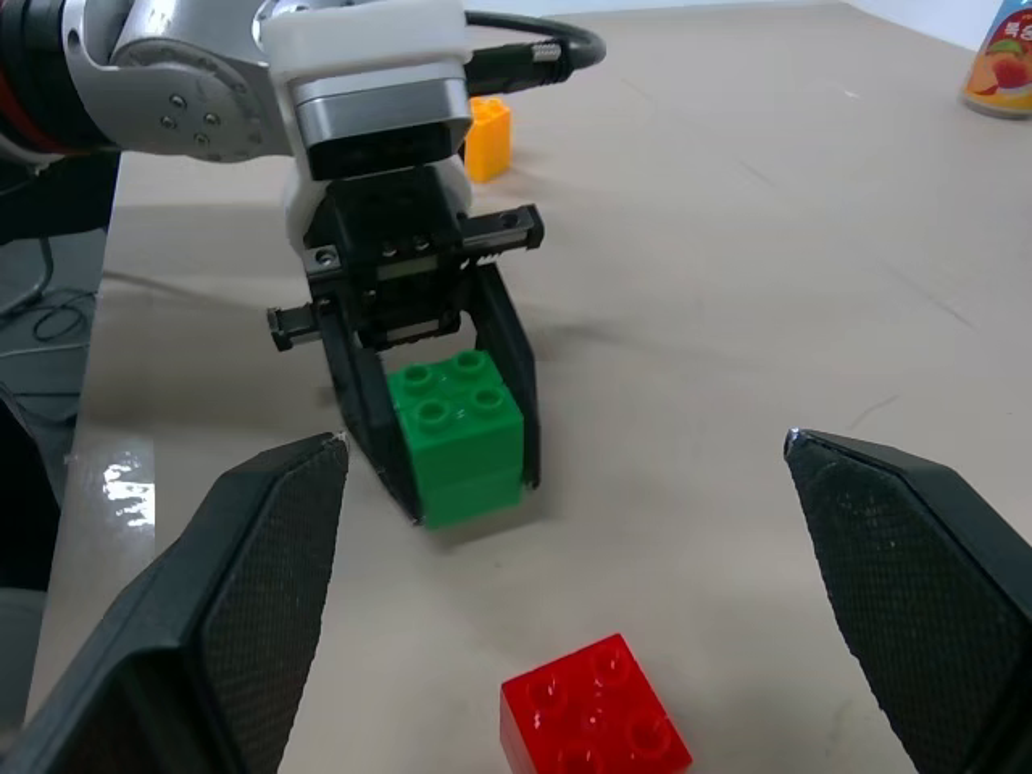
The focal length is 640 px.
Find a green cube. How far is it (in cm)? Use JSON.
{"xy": [457, 410], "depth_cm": 17.7}
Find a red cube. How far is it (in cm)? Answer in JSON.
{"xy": [586, 713], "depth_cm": 13.0}
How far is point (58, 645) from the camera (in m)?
0.176
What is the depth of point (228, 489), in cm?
7.4
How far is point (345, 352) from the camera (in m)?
0.196
